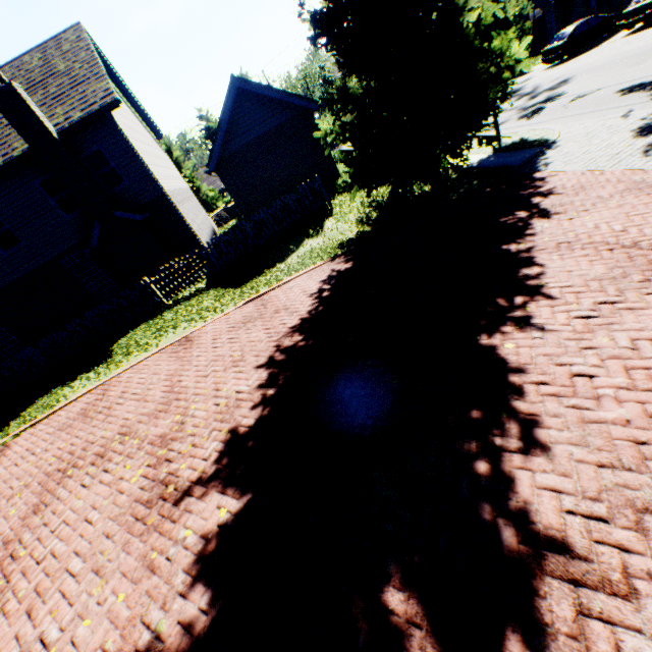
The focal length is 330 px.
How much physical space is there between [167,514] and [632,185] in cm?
1078

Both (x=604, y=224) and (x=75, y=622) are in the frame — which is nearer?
(x=75, y=622)

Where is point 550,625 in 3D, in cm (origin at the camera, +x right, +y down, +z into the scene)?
(152, 202, 220)

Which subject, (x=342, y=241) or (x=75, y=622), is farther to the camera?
(x=342, y=241)

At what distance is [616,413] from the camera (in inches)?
126

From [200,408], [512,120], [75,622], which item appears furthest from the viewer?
[512,120]

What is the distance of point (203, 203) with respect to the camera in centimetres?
3778

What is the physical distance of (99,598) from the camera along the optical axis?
3734 mm

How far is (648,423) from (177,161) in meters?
42.7

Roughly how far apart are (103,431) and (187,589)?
5.03m

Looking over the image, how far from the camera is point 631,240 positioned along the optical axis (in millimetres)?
5480

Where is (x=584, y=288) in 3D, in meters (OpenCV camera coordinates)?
(3.88, -0.56, 4.89)

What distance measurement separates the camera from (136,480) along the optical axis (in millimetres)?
5195

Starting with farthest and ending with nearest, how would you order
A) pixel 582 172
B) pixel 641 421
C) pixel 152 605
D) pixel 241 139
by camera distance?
pixel 241 139 → pixel 582 172 → pixel 152 605 → pixel 641 421

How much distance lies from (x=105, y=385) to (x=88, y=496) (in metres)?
4.71

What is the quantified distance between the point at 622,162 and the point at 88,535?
13.5 metres

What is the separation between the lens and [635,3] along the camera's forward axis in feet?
61.8

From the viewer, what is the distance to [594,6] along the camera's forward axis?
24.3 metres

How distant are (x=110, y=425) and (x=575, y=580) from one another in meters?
8.11

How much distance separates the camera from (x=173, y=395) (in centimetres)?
701

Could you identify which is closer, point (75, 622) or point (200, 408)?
point (75, 622)

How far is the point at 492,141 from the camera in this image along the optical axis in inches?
386

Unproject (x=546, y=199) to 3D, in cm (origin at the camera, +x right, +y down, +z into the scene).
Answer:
(554, -319, 820)
